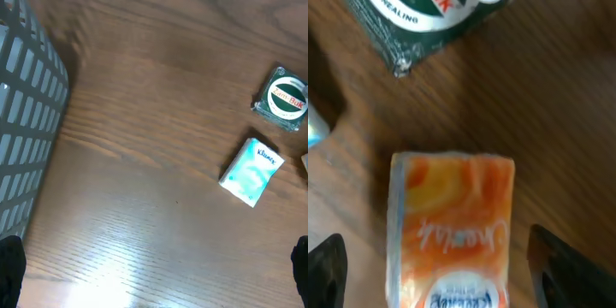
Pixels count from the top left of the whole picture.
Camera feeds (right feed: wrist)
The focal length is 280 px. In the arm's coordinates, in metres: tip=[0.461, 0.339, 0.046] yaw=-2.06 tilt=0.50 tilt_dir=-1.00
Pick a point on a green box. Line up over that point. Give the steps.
Green box: at (425, 21)
Spot straight below the gripper: (420, 241)
Gap right in the picture ≈ 0.003 m
Gap up in the picture ≈ 0.089 m
Picture right, in the arm's axes = (cos(yaw), sin(yaw)) = (cos(-2.06), sin(-2.06)) = (-0.470, -0.883)
Picture up, in the arm's axes = (-sin(yaw), cos(yaw)) = (0.883, -0.470)
Move = gap right × picture right + gap up × picture up = 0.003 × (-0.470, -0.883) + 0.089 × (0.883, -0.470) = (0.077, -0.044) m
Goal = tip + move = (0.461, 0.339) + (0.077, -0.044) = (0.538, 0.295) m
Length of the move = √(0.077² + (-0.044)²) = 0.089 m
Lined up before moving (within 0.02 m)? 0.089 ≥ 0.02, so no
